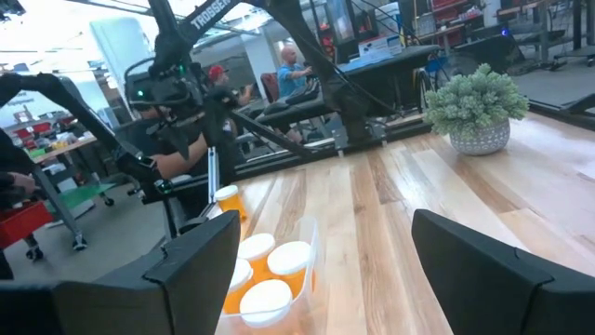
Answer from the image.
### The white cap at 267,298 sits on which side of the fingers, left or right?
left

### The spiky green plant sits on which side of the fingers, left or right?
right

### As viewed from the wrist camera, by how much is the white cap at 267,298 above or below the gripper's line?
down 13.8 cm

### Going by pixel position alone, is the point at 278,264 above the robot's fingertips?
no

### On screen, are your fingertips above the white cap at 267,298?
yes

